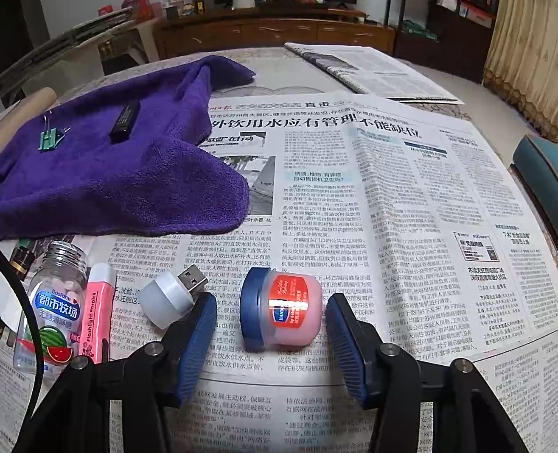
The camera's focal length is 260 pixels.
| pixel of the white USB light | (171, 295) |
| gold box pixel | Not in frame |
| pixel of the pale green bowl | Pale green bowl not visible |
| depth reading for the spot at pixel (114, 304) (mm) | 122 |
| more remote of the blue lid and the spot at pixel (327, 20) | spot at pixel (327, 20) |
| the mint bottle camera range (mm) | 91 |
